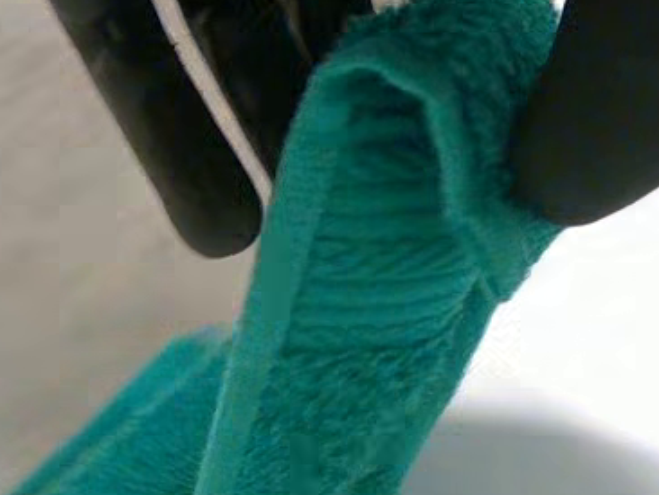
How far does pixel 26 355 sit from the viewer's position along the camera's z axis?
57.6 cm

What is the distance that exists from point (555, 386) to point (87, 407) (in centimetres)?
43.3

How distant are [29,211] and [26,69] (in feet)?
0.351

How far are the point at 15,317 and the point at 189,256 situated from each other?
0.138 m

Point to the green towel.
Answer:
[352,378]

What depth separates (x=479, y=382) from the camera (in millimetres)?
312

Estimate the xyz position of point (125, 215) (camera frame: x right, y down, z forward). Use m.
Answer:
(-0.163, -0.026, 0.589)

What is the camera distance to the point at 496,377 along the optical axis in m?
0.308

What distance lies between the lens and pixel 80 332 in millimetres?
588

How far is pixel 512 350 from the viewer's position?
1.032 ft

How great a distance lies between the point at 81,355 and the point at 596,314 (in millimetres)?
434

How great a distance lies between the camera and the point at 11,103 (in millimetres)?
552

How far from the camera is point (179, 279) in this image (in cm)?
60.9

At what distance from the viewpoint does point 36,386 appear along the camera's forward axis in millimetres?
582

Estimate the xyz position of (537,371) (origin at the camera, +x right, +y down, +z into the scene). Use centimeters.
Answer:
(8.8, 5.3, 29.3)
